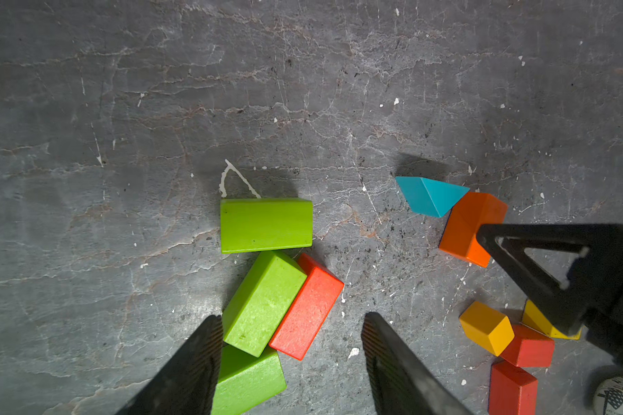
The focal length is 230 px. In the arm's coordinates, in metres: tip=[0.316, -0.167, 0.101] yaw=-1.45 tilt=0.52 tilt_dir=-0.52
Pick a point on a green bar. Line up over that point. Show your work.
Green bar: pixel (263, 302)
Where the gripper would land: (263, 278)
Gap right in the image ≈ 0.000 m
Gap up in the image ≈ -0.015 m
Image right, in the arm's axes = (cos(yaw), sin(yaw)) = (cos(-1.45), sin(-1.45)) = (0.121, -0.993)
Image up, in the arm's axes = (-sin(yaw), cos(yaw)) = (0.993, 0.121)
Move = gap right · image right + gap up · image up = 0.000 · (0.121, -0.993) + (-0.015) · (0.993, 0.121) = (-0.015, -0.002) m
Goal = tip + move = (0.316, -0.167) + (-0.015, -0.002) = (0.301, -0.169) m
Length of the move = √((-0.015)² + (-0.002)²) = 0.015 m
Already lined up (within 0.02 m)? 0.015 < 0.02, so yes
